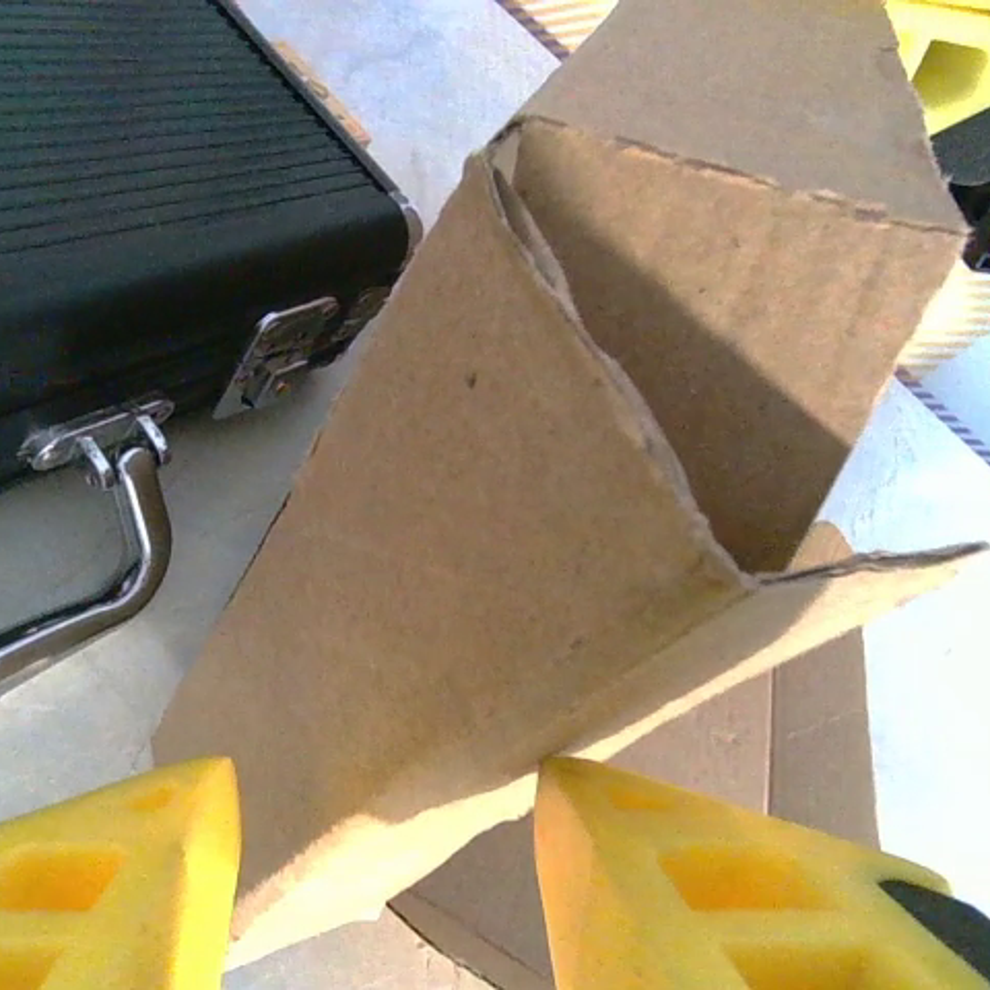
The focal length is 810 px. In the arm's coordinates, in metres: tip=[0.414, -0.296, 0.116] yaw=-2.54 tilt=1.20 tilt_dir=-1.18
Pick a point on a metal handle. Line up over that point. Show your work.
Metal handle: pixel (147, 541)
Where the gripper would land: (389, 804)
Error right in the image ≈ -0.023 m
Error up in the image ≈ 0.076 m
Image right, in the arm's axes = (cos(yaw), sin(yaw)) = (cos(-2.54), sin(-2.54)) = (-0.824, -0.566)
Image up, in the arm's axes = (-sin(yaw), cos(yaw)) = (0.566, -0.824)
Move = error right × image right + error up × image up = -0.023 × (-0.824, -0.566) + 0.076 × (0.566, -0.824) = (0.062, -0.050) m
Goal = tip + move = (0.414, -0.296) + (0.062, -0.050) = (0.476, -0.346) m
Length of the move = √(0.062² + (-0.050)²) = 0.080 m
Lined up before the move (within 0.02 m)? 0.080 ≥ 0.02, so no
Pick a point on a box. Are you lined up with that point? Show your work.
Box: pixel (601, 413)
Where the gripper would land: (389, 804)
Error right in the image ≈ -0.008 m (measured in the arm's xy plane; from this camera angle, the point appears right of the landing spot)
Error up in the image ≈ 0.015 m
Image right, in the arm's axes = (cos(yaw), sin(yaw)) = (cos(-2.54), sin(-2.54)) = (-0.824, -0.566)
Image up, in the arm's axes = (-sin(yaw), cos(yaw)) = (0.566, -0.824)
Move = error right × image right + error up × image up = -0.008 × (-0.824, -0.566) + 0.015 × (0.566, -0.824) = (0.015, -0.008) m
Goal = tip + move = (0.414, -0.296) + (0.015, -0.008) = (0.429, -0.304) m
Length of the move = √(0.015² + (-0.008)²) = 0.017 m
Lined up (within 0.02 m)? 0.017 < 0.02, so yes
